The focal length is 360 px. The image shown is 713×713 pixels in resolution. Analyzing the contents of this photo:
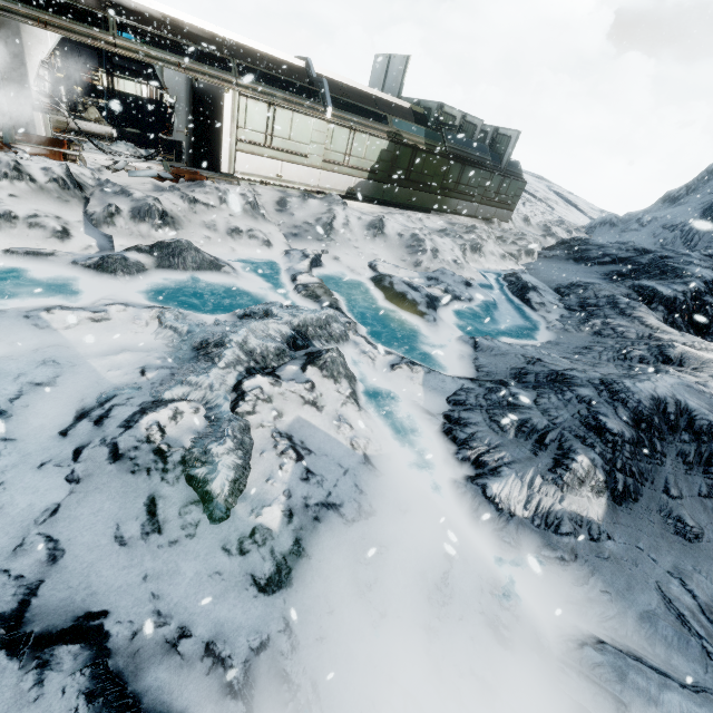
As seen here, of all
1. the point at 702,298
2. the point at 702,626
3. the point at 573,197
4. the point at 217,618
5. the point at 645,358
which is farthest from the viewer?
the point at 573,197

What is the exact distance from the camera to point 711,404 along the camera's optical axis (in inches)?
236

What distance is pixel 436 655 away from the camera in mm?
3314

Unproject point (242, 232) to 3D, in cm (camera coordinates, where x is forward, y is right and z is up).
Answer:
(1052, -337, 366)

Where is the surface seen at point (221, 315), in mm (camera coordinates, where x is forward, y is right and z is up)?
(7207, -2736, 822)

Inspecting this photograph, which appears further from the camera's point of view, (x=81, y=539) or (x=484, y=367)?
(x=484, y=367)

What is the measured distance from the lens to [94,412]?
4262mm

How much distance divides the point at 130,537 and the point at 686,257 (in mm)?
26057

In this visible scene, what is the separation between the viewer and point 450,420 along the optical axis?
599cm

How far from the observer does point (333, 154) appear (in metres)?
15.3

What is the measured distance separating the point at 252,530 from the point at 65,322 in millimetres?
4730

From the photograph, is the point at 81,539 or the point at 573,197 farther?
the point at 573,197

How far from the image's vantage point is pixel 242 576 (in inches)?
127

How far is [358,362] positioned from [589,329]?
27.5 ft

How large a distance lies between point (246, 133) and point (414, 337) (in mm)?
10522

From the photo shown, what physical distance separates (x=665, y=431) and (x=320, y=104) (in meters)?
15.9

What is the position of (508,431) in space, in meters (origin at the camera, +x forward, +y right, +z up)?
(5.59, 2.39, -1.18)

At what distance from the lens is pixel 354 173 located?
16312 millimetres

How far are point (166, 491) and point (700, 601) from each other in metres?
6.05

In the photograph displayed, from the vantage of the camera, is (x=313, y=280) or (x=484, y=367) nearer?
(x=484, y=367)

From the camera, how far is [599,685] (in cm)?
332

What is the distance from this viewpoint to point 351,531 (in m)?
3.98

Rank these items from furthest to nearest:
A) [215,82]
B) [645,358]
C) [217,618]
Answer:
[215,82], [645,358], [217,618]
